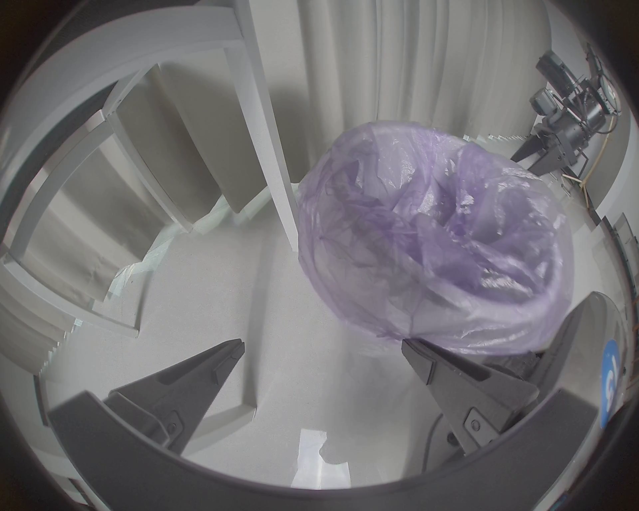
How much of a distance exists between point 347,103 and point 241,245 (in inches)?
17.19

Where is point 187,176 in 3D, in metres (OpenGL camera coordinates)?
(-0.292, 0.174, -0.303)

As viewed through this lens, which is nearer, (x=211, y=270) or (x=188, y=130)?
(x=188, y=130)

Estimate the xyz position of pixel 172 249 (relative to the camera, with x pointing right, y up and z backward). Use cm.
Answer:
(-45.1, 2.0, -43.4)

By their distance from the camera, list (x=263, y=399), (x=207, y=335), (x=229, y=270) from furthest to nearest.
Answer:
(x=229, y=270) → (x=207, y=335) → (x=263, y=399)

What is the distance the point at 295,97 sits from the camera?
283 mm

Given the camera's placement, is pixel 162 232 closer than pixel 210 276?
No

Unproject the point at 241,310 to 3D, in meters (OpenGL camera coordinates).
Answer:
(-0.154, -0.110, -0.316)

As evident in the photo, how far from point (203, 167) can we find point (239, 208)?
0.16 m

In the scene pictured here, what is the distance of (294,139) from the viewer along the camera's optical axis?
36.0 centimetres

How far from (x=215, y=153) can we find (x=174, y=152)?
0.09 metres

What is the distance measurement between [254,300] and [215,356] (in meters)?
0.28

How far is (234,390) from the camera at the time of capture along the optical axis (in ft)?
0.76

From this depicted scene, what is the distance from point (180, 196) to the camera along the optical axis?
33.3 centimetres

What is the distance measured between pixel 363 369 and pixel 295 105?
0.53 meters

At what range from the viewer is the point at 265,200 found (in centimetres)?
51.3

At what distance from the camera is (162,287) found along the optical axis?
0.36m

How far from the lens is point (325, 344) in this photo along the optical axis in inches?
10.78

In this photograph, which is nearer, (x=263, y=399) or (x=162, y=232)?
(x=263, y=399)

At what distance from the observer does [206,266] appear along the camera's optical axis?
383 mm

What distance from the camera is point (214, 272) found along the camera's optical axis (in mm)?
372

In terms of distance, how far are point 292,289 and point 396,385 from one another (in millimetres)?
256

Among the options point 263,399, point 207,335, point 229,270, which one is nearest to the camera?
point 263,399
